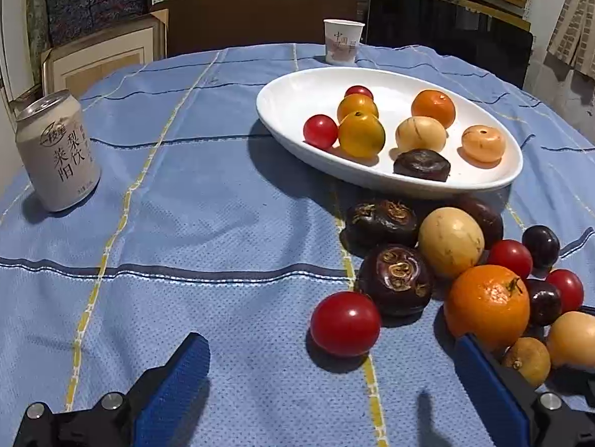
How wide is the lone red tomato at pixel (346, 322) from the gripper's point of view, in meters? 0.031m
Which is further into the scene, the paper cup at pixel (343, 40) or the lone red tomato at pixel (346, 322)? the paper cup
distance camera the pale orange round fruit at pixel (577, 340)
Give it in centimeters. 11.8cm
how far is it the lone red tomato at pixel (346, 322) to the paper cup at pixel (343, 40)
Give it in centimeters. 50.7cm
